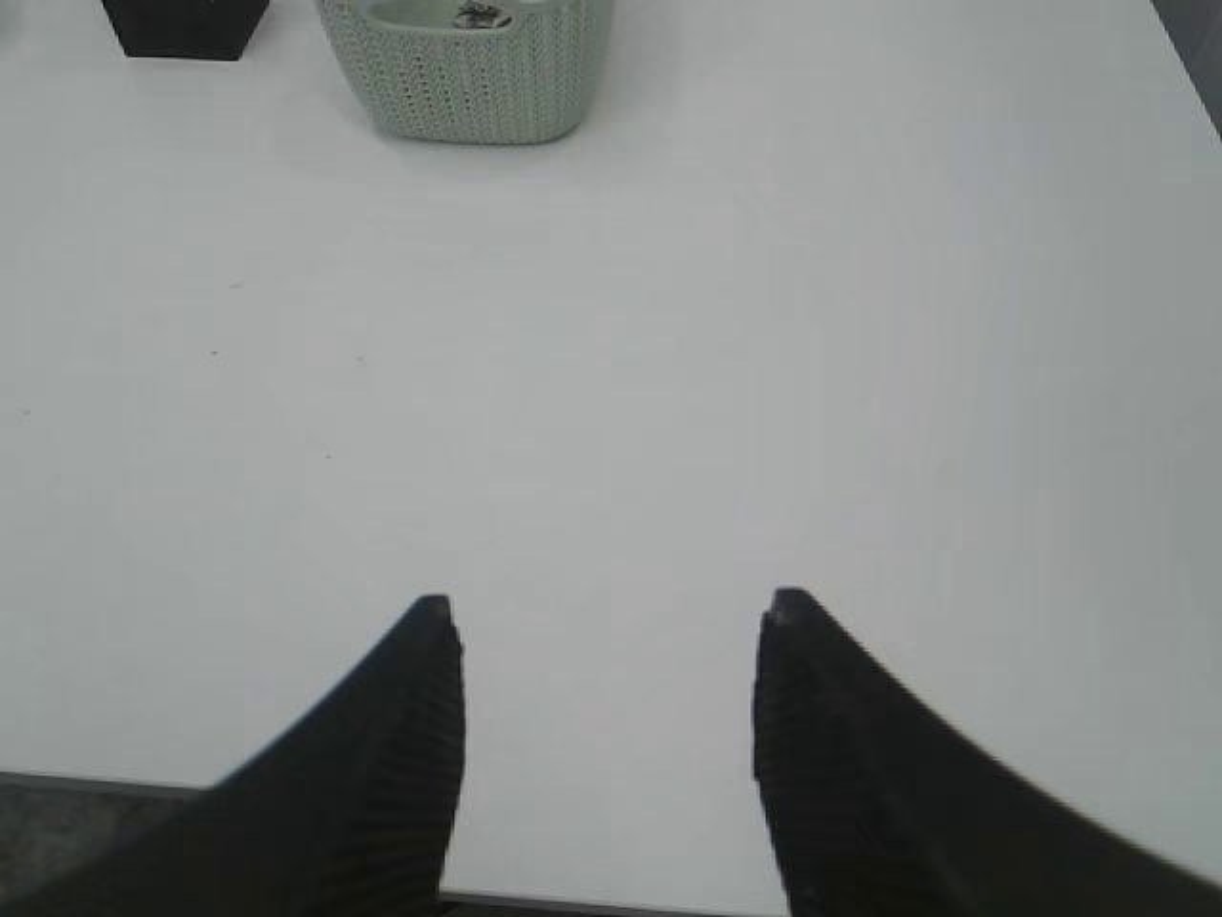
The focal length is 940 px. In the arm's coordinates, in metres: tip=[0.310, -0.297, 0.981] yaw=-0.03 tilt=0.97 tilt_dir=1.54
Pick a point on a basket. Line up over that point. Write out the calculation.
Basket: at (468, 86)
Going straight down, the gripper lands at: (592, 850)
Gap right in the picture ≈ -0.062 m
Gap up in the picture ≈ 0.360 m
Picture right, in the arm's axes = (cos(yaw), sin(yaw)) = (cos(-0.03), sin(-0.03)) = (1.000, -0.030)
Picture up, in the arm's axes = (-sin(yaw), cos(yaw)) = (0.030, 1.000)
Move = gap right × picture right + gap up × picture up = -0.062 × (1.000, -0.030) + 0.360 × (0.030, 1.000) = (-0.051, 0.362) m
Target = tip + move = (0.310, -0.297) + (-0.051, 0.362) = (0.259, 0.065) m
Distance to move = √((-0.051)² + 0.362²) = 0.366 m
Lined up before moving (within 0.02 m)? 0.366 ≥ 0.02, so no
